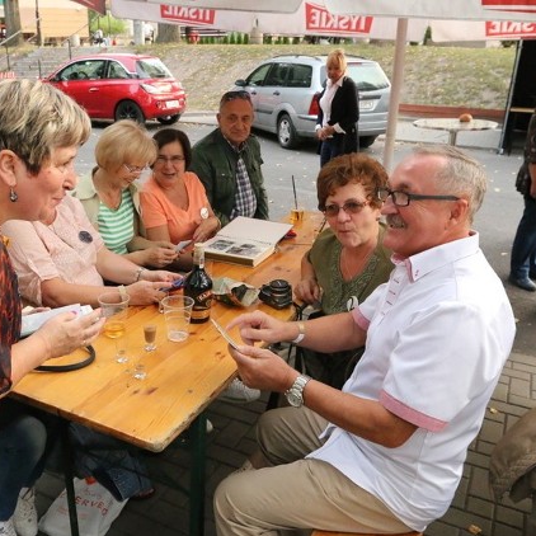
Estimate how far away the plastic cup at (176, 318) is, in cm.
234.4
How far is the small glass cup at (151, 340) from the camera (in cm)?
222.3
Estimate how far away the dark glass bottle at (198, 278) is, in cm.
249.8
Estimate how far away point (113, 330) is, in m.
2.312
